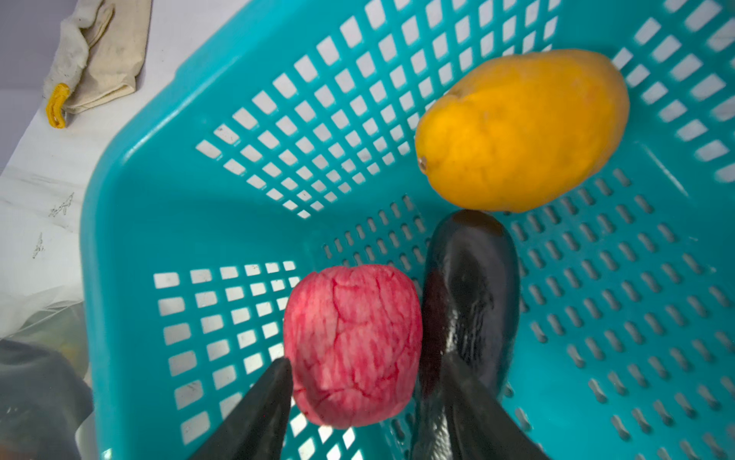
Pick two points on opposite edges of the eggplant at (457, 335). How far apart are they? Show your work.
Real size ~ 3.7 cm
Opposite edges: (423, 333), (514, 340)
Size in pixels = sqrt((514 - 423)**2 + (340 - 333)**2) = 91 px
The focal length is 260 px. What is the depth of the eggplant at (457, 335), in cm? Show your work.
Depth = focal length * real size / size in pixels = 260 * 3.7 / 91 = 10.6 cm
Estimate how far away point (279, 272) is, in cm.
15.2
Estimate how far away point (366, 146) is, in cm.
13.9
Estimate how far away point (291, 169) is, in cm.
13.4
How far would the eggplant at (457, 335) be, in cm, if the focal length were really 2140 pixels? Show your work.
Depth = focal length * real size / size in pixels = 2140 * 3.7 / 91 = 87.0 cm
